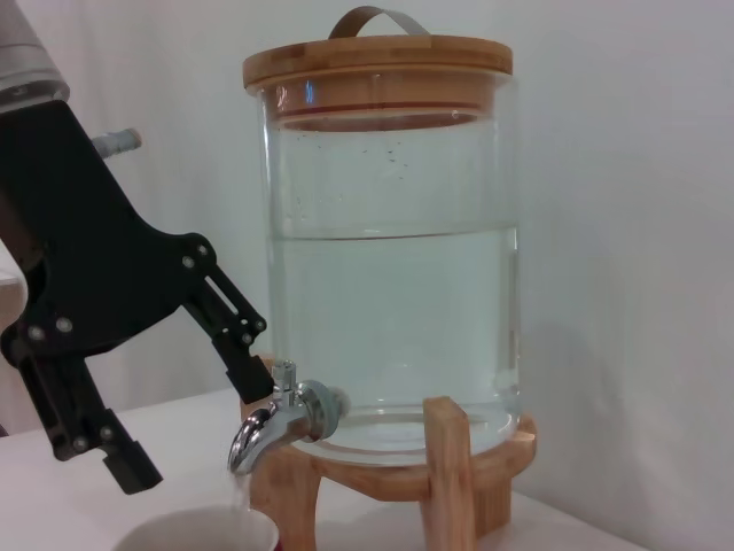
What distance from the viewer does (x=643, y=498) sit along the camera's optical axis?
49.9cm

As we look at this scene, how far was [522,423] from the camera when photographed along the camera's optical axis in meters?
0.433

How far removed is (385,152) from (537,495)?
0.357 meters

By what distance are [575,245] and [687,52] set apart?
0.486 feet

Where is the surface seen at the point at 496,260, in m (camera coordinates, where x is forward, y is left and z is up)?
(0.384, -0.067, 0.011)

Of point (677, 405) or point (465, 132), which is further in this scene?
point (677, 405)

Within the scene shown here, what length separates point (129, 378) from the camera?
130.8 centimetres

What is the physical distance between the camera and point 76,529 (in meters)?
0.564

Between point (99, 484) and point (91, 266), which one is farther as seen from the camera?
point (99, 484)

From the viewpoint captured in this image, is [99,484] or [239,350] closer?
[239,350]

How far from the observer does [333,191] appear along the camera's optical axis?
14.50 inches

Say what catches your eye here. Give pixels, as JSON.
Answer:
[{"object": "glass water dispenser", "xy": [390, 251]}]

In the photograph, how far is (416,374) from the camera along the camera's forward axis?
0.379 meters

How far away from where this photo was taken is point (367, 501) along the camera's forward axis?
0.597 m

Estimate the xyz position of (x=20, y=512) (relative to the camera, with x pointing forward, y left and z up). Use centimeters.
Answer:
(59.7, 30.3, -19.9)

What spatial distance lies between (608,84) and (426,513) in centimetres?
30.5

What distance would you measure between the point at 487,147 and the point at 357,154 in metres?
0.074

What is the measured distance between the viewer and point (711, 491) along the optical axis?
1.501ft
